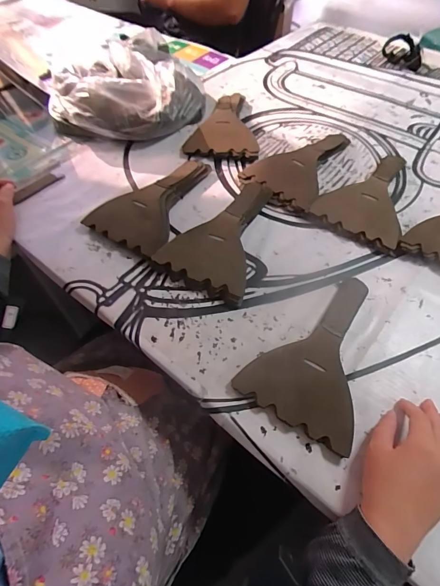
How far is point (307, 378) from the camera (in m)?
0.437
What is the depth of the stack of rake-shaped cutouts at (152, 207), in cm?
60.0
